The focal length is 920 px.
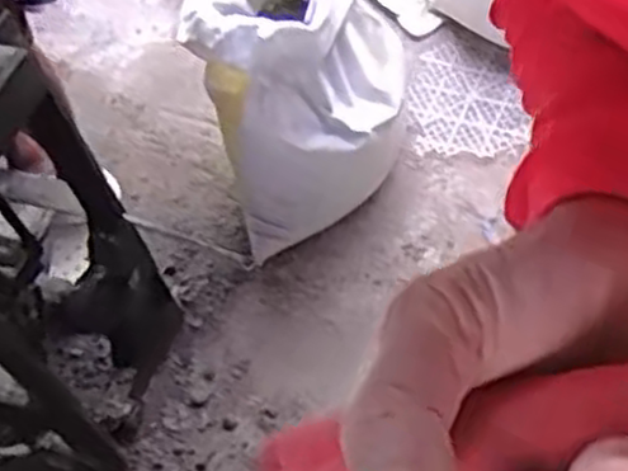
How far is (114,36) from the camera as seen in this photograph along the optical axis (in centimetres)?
207.4

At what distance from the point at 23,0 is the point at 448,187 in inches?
28.66

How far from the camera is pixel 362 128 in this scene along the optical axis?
1.417 m

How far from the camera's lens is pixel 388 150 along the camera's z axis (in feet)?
5.311

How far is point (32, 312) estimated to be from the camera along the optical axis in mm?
1380

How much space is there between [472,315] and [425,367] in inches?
0.70

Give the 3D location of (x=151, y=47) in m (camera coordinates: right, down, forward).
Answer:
(-0.334, -0.396, 2.056)

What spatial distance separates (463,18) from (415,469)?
1.643m

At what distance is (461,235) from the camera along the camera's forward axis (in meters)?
1.565

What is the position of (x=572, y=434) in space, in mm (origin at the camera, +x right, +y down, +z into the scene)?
(58, 45, 201)

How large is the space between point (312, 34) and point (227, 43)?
11.4 centimetres

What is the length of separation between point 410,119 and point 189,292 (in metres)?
0.499

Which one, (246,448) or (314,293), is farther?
(314,293)

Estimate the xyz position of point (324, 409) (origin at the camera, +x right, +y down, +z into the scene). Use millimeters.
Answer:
(18, 272, 1445)

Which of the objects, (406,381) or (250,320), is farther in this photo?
(250,320)

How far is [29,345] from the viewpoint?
1.390m

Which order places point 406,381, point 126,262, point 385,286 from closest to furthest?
point 406,381, point 126,262, point 385,286

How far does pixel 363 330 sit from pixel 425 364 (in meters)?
1.301

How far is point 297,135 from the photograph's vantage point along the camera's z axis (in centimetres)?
138.6

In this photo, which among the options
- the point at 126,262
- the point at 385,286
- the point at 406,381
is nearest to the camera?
the point at 406,381

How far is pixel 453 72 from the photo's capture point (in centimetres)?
178.7

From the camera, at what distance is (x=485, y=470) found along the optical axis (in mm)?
201

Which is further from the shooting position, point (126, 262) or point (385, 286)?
point (385, 286)
